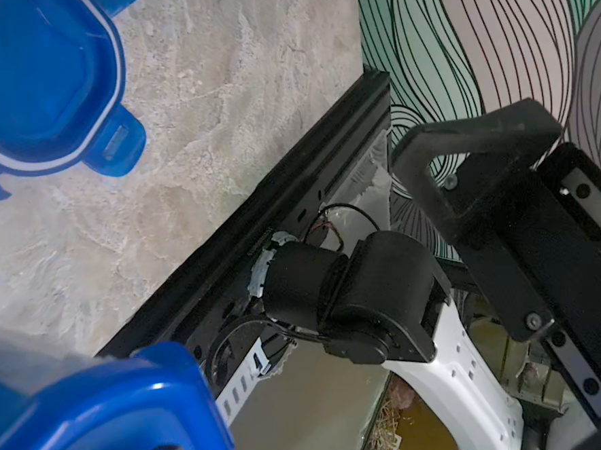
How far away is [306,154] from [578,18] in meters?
0.324

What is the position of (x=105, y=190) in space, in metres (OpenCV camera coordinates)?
(-0.097, -0.017, 0.263)

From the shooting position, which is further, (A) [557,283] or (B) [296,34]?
(B) [296,34]

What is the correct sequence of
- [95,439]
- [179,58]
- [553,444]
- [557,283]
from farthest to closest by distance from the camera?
1. [553,444]
2. [179,58]
3. [557,283]
4. [95,439]

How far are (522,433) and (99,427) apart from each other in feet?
1.395

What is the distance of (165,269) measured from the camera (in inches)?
12.23

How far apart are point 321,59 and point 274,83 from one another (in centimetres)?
7.7

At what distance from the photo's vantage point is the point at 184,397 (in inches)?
4.24

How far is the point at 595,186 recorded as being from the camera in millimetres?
164

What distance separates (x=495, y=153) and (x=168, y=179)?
0.672 feet

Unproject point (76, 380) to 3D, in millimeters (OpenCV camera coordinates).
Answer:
(-37, 25, 91)

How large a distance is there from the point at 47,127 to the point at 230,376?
0.721 feet

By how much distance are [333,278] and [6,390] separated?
0.283 metres

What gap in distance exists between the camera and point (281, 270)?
0.369 meters

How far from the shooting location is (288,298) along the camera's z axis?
1.191ft

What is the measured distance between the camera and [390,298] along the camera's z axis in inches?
12.50

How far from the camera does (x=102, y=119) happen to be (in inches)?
9.57

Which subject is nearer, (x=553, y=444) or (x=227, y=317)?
(x=227, y=317)

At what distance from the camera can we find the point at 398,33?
0.543m

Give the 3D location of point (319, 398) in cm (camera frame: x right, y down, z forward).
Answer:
(2.8, 19.6, 57.2)

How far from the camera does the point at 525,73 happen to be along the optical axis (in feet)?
1.616

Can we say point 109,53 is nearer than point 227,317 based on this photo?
Yes

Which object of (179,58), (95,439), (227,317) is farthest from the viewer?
(227,317)
